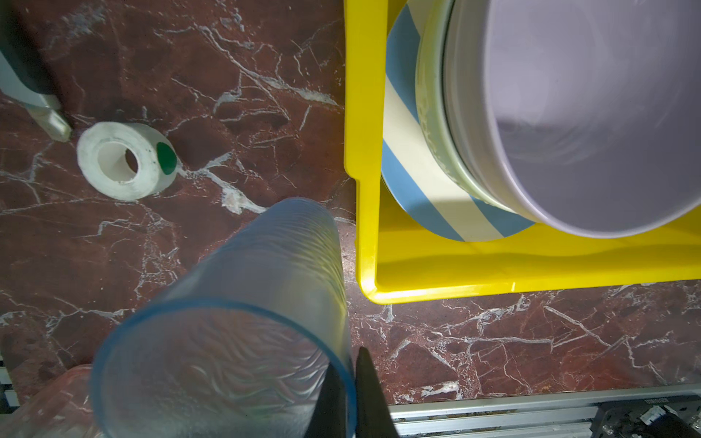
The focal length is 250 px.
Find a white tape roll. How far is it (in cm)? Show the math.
Position in the image: (106, 142)
Edge pixels: (125, 200), (129, 123)
Size in pixels = √((129 − 125)² + (200 − 123)²) = 77 px
Physical size ≈ 5.4 cm
Depth = focal length × physical size / size in pixels = 250 × 5.4 / 77 = 17.5 cm
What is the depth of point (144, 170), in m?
0.19
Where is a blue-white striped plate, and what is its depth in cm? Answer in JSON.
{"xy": [454, 215], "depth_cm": 21.5}
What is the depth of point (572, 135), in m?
0.15
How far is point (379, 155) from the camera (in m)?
0.14
